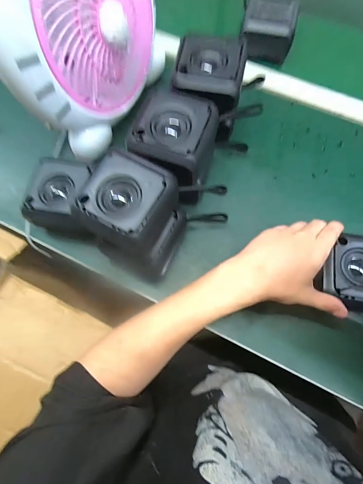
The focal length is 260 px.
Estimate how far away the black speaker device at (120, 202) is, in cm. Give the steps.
Edge pixels: (89, 178), (167, 223)
Real span ≈ 9.9 cm
Span in the image = √((167 - 89)² + (223 - 178)²) = 90 px
Distance from the camera = focal length × real span / span in the image = 260 × 9.9 / 90 = 28.6 cm
